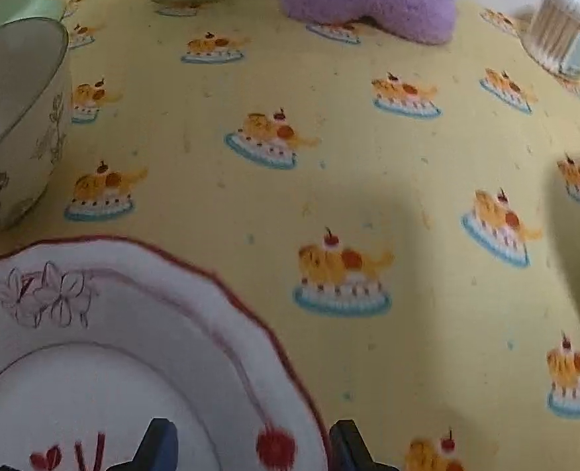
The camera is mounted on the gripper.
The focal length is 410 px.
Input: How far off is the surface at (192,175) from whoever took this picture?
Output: About 7.2 in.
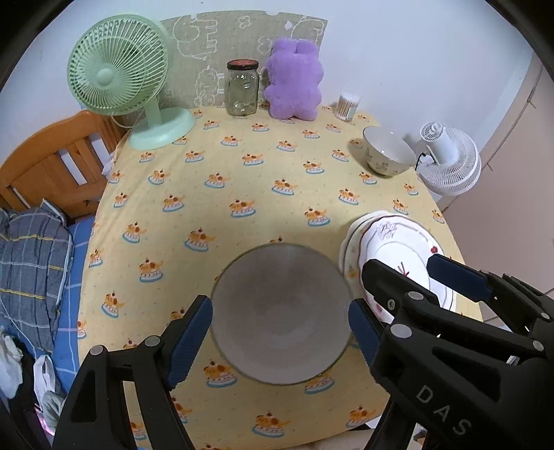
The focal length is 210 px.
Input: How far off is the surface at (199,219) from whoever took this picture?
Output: About 11.9 in.
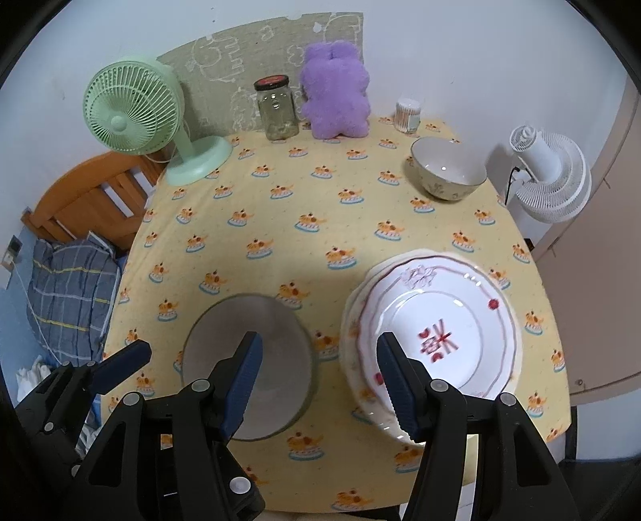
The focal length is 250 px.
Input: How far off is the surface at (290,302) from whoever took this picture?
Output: About 11.8 in.
